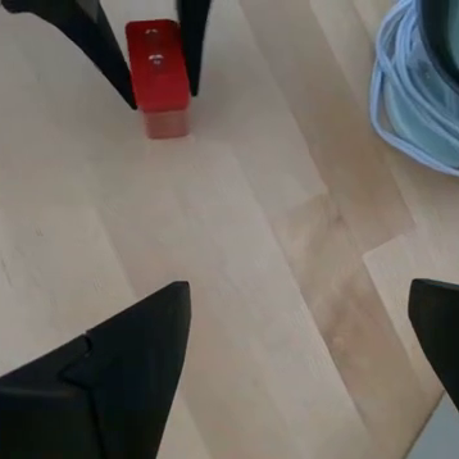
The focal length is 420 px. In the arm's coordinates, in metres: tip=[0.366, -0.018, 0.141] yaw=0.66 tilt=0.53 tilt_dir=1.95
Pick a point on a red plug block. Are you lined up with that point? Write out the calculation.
Red plug block: at (155, 44)
Spot straight below the gripper: (244, 295)
Gap right in the picture ≈ -0.053 m
Gap up in the picture ≈ 0.126 m
Picture right, in the arm's axes = (cos(yaw), sin(yaw)) = (cos(0.66), sin(0.66)) = (0.790, 0.613)
Picture up, in the arm's axes = (-sin(yaw), cos(yaw)) = (-0.613, 0.790)
Move = gap right × picture right + gap up × picture up = -0.053 × (0.790, 0.613) + 0.126 × (-0.613, 0.790) = (-0.119, 0.067) m
New position = tip + move = (0.366, -0.018) + (-0.119, 0.067) = (0.247, 0.049) m
Length of the move = √((-0.119)² + 0.067²) = 0.137 m
Lined up (within 0.02 m)? 0.137 ≥ 0.02, so no
